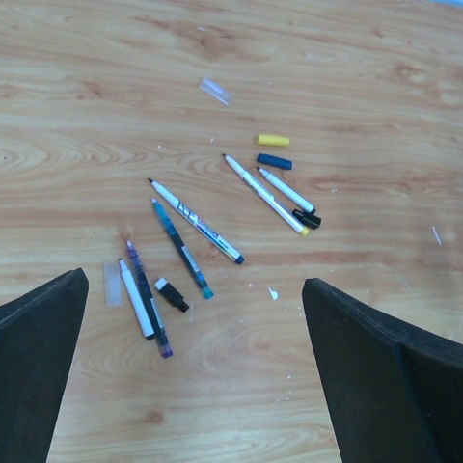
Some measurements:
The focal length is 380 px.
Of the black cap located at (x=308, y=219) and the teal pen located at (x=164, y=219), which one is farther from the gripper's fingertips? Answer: black cap
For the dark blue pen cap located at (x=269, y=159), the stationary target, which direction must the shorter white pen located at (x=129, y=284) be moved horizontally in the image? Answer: right
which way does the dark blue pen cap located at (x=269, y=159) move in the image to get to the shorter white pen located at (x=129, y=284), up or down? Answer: down
